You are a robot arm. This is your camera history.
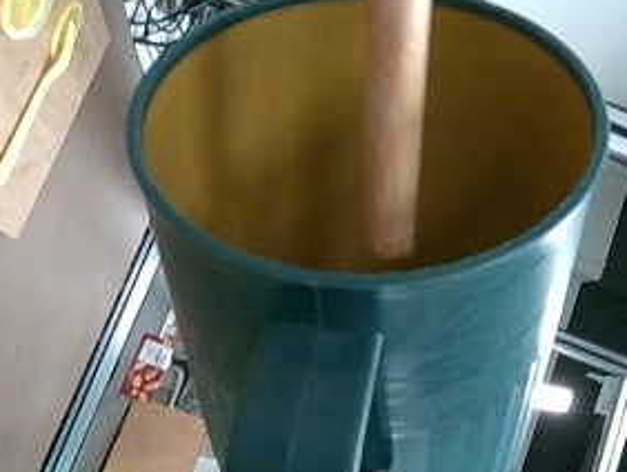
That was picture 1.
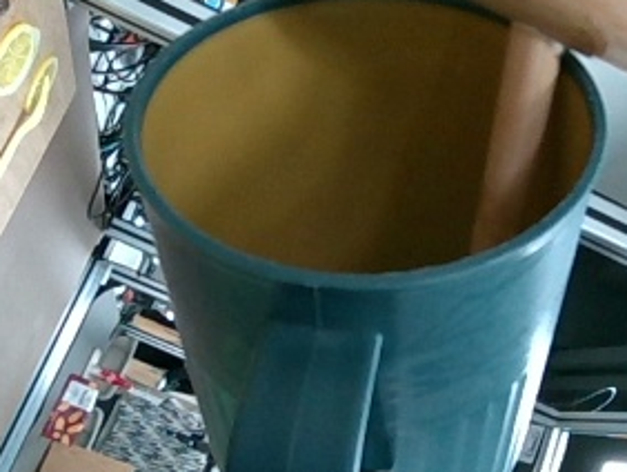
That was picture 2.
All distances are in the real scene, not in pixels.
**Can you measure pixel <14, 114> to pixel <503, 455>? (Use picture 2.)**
It comes to 67.2 cm.

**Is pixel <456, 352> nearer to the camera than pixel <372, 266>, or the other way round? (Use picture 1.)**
Pixel <456, 352> is closer to the camera.

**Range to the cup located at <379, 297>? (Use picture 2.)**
11.9 cm.

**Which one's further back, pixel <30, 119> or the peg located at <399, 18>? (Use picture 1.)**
Pixel <30, 119> is more distant.

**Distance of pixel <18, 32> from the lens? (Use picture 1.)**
65.3 cm or so.

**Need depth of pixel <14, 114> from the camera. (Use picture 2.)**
Pixel <14, 114> sits about 75.5 cm away.

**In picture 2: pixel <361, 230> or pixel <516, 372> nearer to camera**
Pixel <516, 372> is the nearer one.

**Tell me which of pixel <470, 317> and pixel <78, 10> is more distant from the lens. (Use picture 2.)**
It would be pixel <78, 10>.

